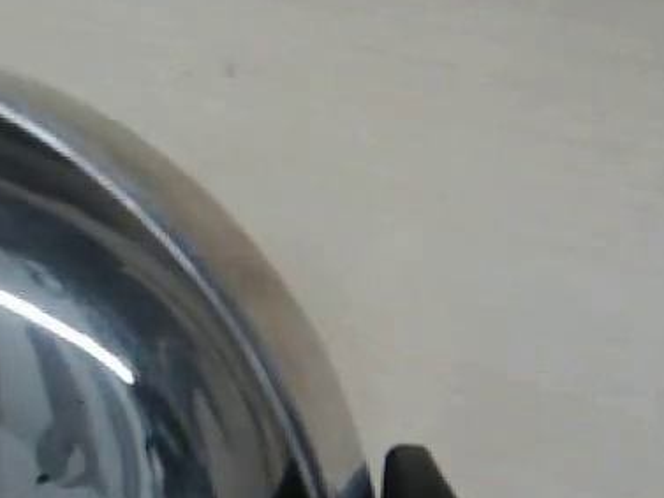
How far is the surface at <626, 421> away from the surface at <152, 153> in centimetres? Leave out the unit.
10.0

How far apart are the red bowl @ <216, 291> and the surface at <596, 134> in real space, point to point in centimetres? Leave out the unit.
not in the image

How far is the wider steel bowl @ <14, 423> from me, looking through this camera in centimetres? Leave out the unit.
14.0

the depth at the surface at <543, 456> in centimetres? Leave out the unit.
15.2

